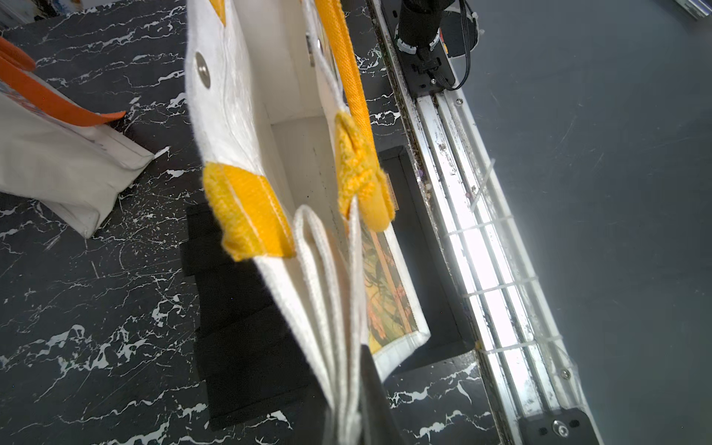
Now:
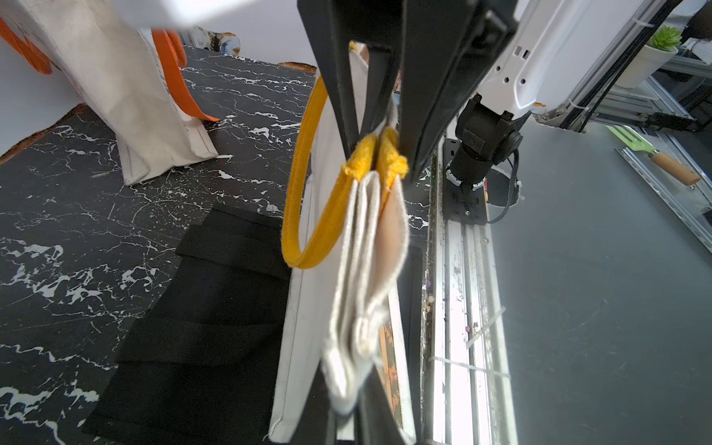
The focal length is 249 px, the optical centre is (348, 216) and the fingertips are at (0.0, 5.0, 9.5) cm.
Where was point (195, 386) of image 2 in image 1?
[273, 359]
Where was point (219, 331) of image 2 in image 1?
[266, 313]
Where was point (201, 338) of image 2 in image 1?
[254, 327]
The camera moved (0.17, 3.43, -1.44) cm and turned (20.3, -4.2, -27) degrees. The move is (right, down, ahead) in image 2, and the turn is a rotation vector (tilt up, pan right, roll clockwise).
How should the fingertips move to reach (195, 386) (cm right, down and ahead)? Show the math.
Match in image 1: (273, 359)
Lens distortion: small
With the camera's turn undone = (273, 359) rotated by (-20.3, 4.2, 27) degrees = (179, 433)
Disparity in y = 433 - 386 = 47 px
Pixels from centre = 433 - 216 = 217 px
Depth = (focal length * move down - pixels from centre * move ahead) / disparity = (249 * 3.43 - 217 * (-1.44)) / 47 = (854.07 - (-312.48)) / 47 = 1166.55 / 47 = 24.8 cm
Right of the camera ≈ -15.2 cm
Down from the camera ≈ 15.9 cm
Offset = (right, down, depth) - fingertips = (-15.2, 15.9, 24.8) - (0.0, 5.0, 9.5) = (-15.2, 10.9, 15.3) cm
Between the fingers? no
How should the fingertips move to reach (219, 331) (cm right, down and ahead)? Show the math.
Match in image 1: (266, 313)
Lens distortion: small
With the camera's turn undone = (266, 313) rotated by (-20.3, 4.2, 27) degrees = (209, 370)
Disparity in y = 370 - 331 = 39 px
Pixels from centre = 370 - 216 = 154 px
Depth = (focal length * move down - pixels from centre * move ahead) / disparity = (249 * 3.43 - 154 * (-1.44)) / 39 = (854.07 - (-221.76)) / 39 = 1075.83 / 39 = 27.6 cm
Right of the camera ≈ -14.2 cm
Down from the camera ≈ 12.0 cm
Offset = (right, down, depth) - fingertips = (-14.2, 12.0, 27.6) - (0.0, 5.0, 9.5) = (-14.2, 7.0, 18.1) cm
Between the fingers? no
